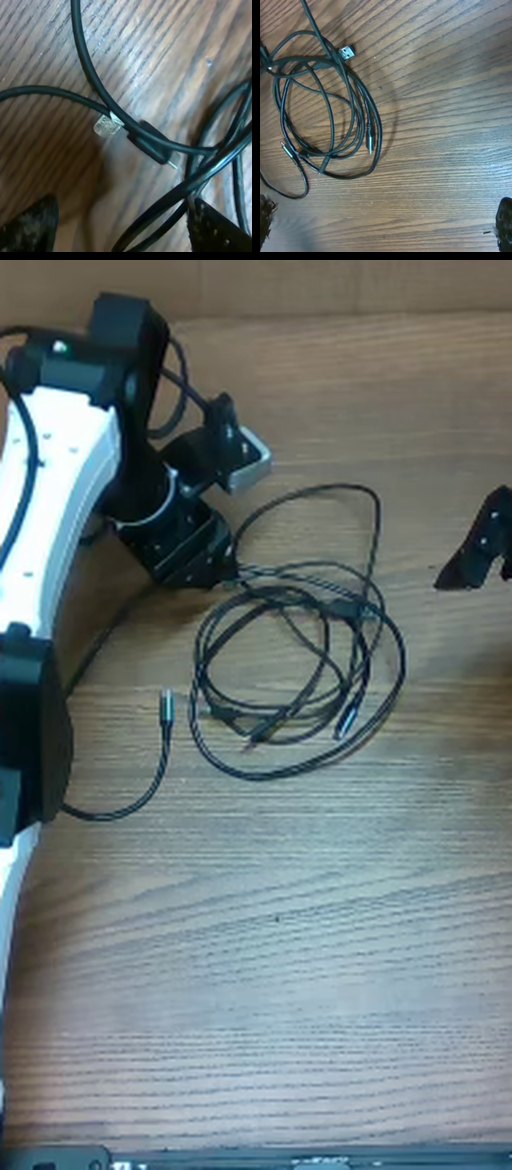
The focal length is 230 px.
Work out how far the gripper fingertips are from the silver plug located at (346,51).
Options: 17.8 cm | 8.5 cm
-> 17.8 cm
